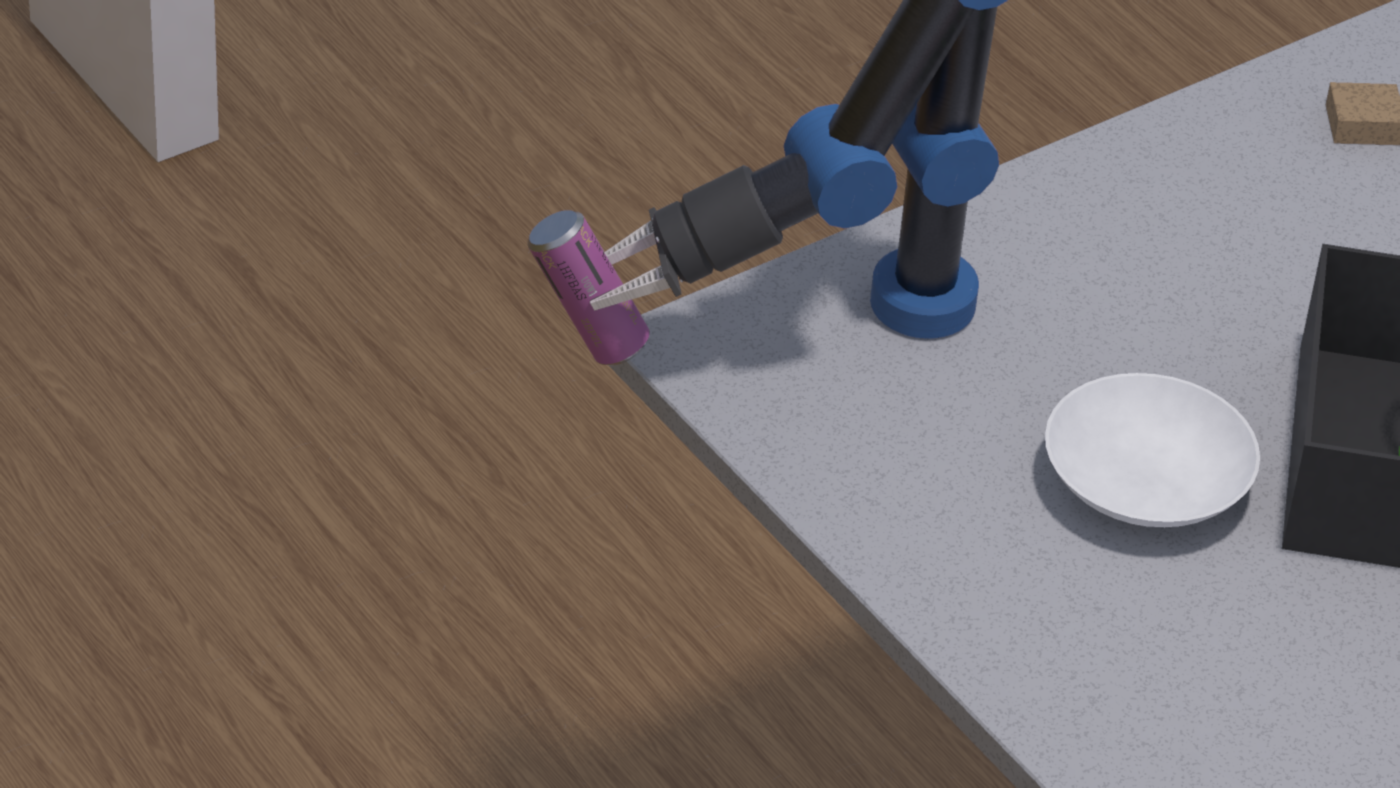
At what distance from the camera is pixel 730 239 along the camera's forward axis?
3339mm

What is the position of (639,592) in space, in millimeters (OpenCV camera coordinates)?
(-69, 227, 4589)

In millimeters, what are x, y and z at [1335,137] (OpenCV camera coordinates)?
(595, -240, 3749)

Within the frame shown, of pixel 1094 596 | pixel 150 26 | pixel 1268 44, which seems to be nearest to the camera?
pixel 1094 596

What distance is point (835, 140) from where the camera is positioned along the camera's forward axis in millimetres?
3327

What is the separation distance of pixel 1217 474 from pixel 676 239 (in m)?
0.50

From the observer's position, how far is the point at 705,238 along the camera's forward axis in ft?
10.95

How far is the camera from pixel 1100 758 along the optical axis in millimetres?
3165

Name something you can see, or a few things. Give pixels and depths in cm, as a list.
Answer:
- box (1364, 113): 374.4 cm

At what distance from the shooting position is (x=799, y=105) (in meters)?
5.26

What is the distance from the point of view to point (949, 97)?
335.8cm

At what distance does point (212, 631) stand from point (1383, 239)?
150.5 centimetres

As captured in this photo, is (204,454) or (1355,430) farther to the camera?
(204,454)

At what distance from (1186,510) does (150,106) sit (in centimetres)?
206.0

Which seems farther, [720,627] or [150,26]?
[150,26]

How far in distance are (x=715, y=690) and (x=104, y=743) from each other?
0.68 meters

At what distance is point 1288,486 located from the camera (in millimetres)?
3392

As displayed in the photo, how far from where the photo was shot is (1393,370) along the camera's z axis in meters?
3.52
